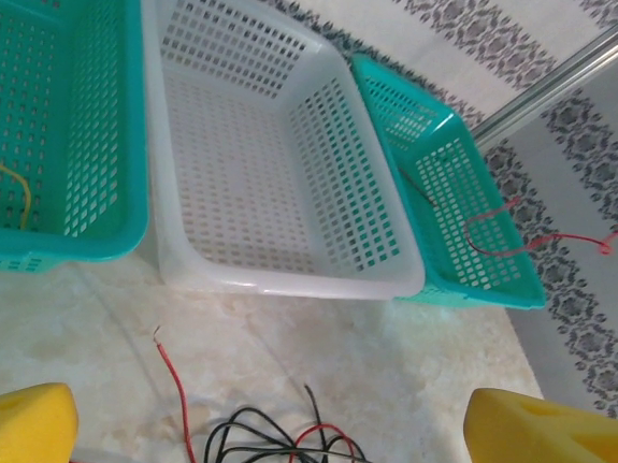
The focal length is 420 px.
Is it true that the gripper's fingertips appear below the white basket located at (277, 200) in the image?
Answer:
Yes.
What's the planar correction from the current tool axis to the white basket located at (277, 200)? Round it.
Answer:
The sideways and vertical offset from the gripper's axis to the white basket located at (277, 200) is 1 cm to the right and 8 cm down.
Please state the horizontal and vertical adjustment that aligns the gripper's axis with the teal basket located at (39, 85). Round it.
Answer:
To line the gripper up with the teal basket located at (39, 85) in its own frame, it should move 21 cm to the left and 4 cm up.
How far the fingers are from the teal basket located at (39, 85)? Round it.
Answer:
About 39 cm from the teal basket located at (39, 85).
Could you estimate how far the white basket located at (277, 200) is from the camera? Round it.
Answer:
Its depth is about 49 cm.
